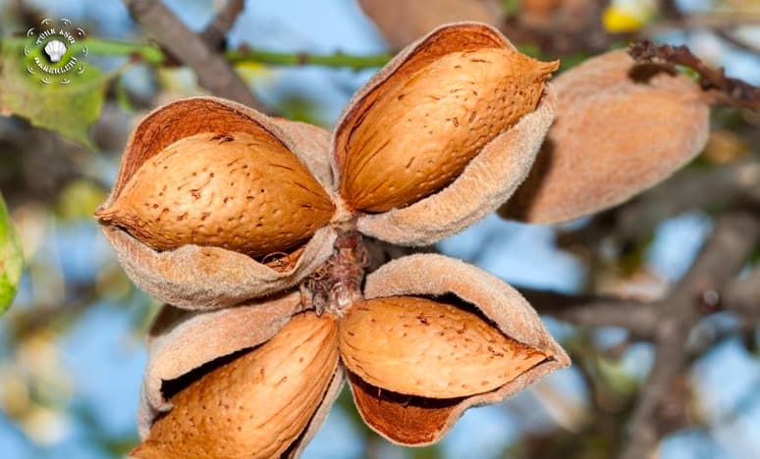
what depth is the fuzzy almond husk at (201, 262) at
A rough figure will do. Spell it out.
twenty-three centimetres
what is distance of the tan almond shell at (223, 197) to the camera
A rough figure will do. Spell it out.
twenty-two centimetres
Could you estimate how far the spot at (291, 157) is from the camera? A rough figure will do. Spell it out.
twenty-four centimetres
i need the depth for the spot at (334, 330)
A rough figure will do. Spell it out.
twenty-four centimetres
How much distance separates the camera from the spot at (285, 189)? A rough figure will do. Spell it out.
twenty-three centimetres
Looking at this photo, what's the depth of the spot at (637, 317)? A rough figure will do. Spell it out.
thirty-three centimetres
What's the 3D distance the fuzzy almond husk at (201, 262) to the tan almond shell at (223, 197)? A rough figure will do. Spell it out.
one centimetre
